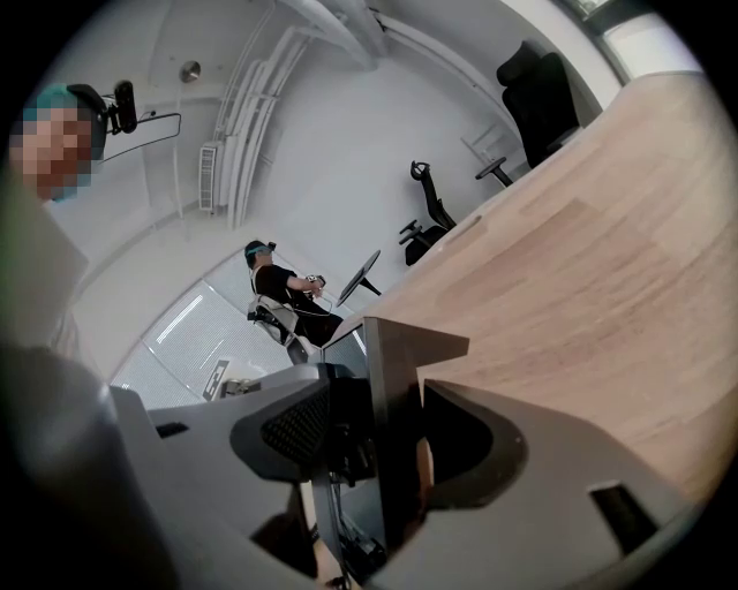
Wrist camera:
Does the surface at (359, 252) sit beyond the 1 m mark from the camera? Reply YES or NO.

YES

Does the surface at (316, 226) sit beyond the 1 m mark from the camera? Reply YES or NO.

YES

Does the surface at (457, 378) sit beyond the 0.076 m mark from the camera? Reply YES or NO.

YES

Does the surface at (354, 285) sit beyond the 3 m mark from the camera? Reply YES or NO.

NO

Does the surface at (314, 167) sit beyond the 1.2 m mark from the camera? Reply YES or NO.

YES

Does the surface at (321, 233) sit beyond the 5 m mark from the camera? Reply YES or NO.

NO

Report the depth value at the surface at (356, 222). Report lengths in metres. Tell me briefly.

Somewhere near 2.04 m.

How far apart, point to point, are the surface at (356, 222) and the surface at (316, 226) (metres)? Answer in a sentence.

I'd say 0.59 m.

